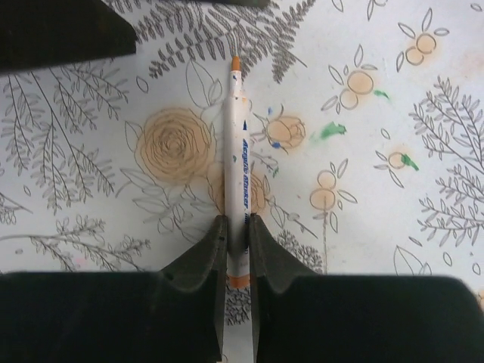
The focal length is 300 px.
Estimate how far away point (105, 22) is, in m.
0.128
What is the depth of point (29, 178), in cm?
15.7
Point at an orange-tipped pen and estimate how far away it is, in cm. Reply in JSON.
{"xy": [236, 63], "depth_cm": 14.7}
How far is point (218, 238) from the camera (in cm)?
11.0
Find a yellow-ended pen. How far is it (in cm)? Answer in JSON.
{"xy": [237, 169], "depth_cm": 14.8}
